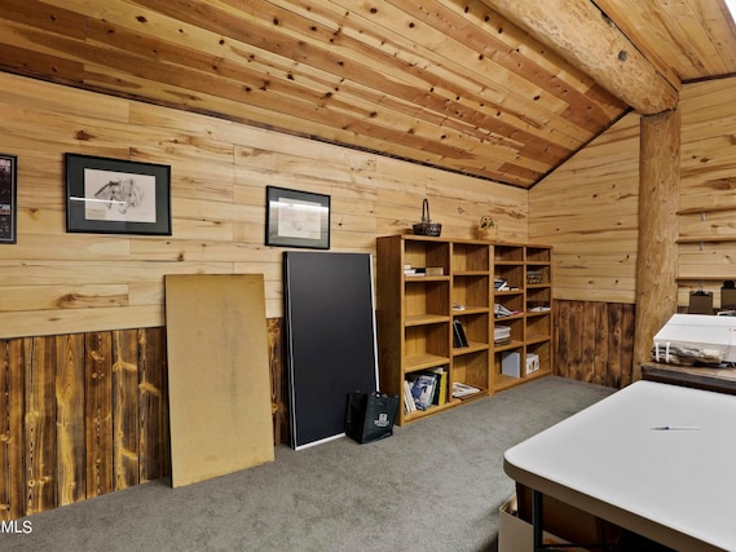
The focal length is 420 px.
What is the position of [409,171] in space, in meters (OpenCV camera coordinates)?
(0.36, -0.91, 3.70)

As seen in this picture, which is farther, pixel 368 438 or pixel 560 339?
pixel 560 339

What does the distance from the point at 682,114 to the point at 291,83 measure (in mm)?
3553

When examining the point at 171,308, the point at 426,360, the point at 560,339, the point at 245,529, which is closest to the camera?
the point at 245,529

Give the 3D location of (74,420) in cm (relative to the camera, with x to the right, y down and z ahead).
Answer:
(-152, 75, 213)

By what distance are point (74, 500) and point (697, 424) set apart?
272 cm

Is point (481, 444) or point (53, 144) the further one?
point (481, 444)

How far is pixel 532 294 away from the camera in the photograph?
16.0 feet

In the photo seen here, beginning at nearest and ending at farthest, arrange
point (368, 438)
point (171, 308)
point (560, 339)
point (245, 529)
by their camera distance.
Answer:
point (245, 529)
point (171, 308)
point (368, 438)
point (560, 339)

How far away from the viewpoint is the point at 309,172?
305 centimetres

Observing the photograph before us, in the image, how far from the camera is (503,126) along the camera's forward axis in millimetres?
3709

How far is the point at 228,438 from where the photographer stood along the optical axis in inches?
97.2

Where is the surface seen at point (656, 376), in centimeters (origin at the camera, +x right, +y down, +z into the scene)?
(119, 42, 180)

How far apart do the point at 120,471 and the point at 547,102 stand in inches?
159

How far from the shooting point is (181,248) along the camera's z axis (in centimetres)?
248

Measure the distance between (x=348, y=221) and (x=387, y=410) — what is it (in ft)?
4.67

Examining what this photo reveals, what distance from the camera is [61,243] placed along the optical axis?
211 centimetres

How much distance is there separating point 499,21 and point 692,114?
2.35 metres

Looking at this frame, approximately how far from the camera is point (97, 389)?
221 centimetres

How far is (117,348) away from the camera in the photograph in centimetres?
227

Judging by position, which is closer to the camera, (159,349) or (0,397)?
(0,397)

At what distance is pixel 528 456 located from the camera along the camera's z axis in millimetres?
1022

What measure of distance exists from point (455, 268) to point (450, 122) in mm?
1356
